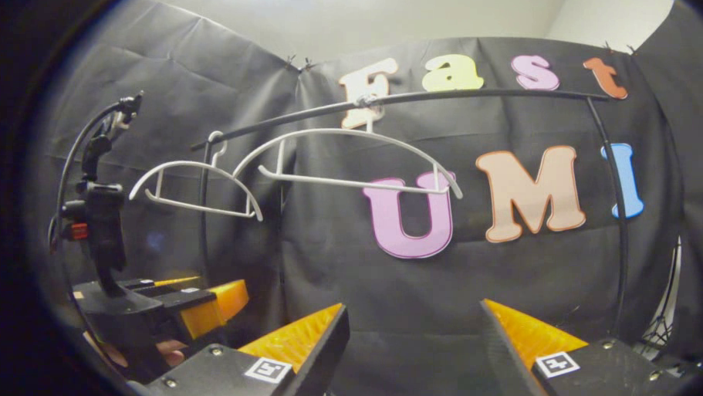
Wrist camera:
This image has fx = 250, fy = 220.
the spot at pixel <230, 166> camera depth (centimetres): 68
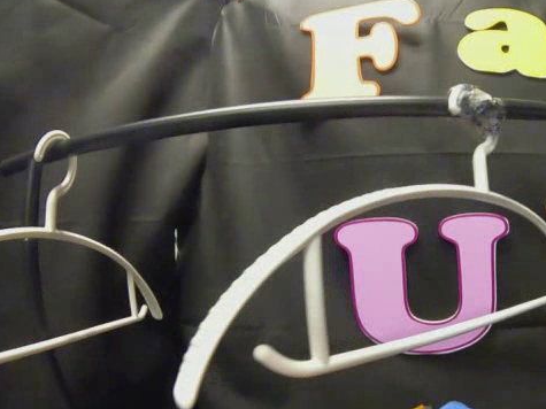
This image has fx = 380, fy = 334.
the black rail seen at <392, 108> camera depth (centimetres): 24
